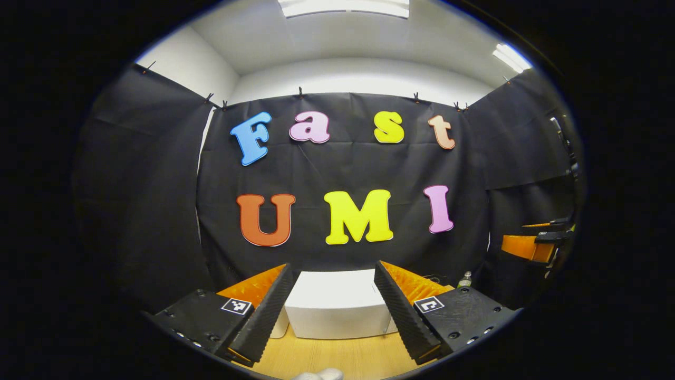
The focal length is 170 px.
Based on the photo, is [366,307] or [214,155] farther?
[214,155]

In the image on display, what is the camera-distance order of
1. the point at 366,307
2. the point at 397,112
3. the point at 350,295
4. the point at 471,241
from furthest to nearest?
the point at 397,112 > the point at 471,241 > the point at 350,295 > the point at 366,307

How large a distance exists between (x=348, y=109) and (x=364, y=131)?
0.195m

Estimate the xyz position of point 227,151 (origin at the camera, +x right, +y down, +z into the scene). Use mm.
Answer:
(-615, -268, 791)

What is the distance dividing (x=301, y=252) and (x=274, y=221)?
213 mm

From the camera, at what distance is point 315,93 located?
91.1cm

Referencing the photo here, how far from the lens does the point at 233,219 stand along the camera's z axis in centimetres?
73.0

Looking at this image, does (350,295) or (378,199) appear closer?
(350,295)

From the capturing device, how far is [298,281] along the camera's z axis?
1.665 ft

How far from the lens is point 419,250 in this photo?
2.495 ft

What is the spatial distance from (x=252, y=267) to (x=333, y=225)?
48.9 centimetres

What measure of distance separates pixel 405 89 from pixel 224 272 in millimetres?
1798

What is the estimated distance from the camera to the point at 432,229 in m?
0.775

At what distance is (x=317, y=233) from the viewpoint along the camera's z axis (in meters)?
0.774

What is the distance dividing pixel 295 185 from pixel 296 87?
786 millimetres

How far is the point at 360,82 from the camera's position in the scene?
95.1cm

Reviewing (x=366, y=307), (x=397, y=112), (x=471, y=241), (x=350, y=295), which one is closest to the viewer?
(x=366, y=307)

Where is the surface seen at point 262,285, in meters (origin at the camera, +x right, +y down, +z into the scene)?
(-0.054, 0.078, 0.099)

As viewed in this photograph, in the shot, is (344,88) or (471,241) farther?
(344,88)

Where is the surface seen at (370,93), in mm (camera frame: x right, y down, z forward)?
(234, -745, 923)

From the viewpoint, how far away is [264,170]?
80.3 cm

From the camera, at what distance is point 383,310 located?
1.093 feet

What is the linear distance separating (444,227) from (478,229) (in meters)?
0.228
